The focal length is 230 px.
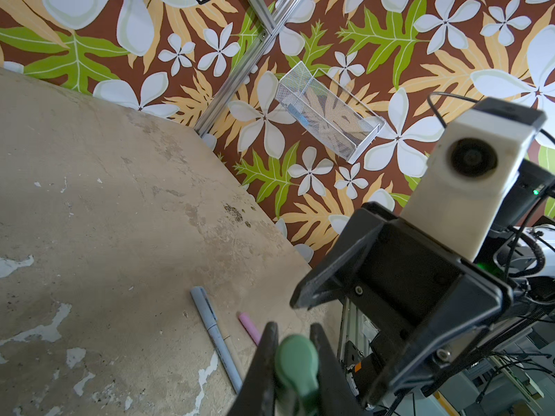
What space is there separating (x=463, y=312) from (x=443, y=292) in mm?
26

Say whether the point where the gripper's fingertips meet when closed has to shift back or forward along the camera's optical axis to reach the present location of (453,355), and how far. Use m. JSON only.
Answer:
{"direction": "forward", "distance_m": 0.037}

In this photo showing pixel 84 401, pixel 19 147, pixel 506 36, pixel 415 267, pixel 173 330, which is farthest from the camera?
pixel 506 36

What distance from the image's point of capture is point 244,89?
31.37 inches

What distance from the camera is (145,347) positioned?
0.253 m

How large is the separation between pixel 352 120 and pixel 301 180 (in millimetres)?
228

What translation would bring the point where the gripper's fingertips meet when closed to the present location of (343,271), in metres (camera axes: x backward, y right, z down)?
(-0.068, 0.041, -0.008)

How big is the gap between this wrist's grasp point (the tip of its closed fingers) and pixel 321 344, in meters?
0.019

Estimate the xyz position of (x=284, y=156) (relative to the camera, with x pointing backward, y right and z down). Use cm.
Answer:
(-76.4, 2.7, -15.7)

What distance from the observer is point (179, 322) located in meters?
0.296

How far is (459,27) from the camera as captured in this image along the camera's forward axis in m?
0.559

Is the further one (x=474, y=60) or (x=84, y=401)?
(x=474, y=60)

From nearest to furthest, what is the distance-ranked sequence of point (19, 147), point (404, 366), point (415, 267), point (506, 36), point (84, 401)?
point (404, 366) < point (415, 267) < point (84, 401) < point (19, 147) < point (506, 36)

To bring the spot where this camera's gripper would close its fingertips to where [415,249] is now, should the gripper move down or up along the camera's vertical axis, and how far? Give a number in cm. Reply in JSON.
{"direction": "up", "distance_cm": 2.5}

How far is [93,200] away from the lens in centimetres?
33.0

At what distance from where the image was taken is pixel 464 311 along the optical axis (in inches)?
4.37

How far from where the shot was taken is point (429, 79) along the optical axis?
59.2cm

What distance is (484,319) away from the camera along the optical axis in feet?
0.368

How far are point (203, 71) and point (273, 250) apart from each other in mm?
525

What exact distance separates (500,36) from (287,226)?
2.386 ft

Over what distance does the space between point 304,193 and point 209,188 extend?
1.007ft

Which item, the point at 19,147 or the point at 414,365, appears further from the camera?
the point at 19,147

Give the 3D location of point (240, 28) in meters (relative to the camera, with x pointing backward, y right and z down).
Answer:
(-0.668, -0.102, -0.479)

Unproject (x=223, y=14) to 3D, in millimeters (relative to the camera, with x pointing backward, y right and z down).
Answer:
(-600, -136, -461)

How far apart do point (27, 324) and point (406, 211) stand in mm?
314

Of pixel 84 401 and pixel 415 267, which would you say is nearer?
pixel 415 267

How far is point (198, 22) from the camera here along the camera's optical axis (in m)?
0.574
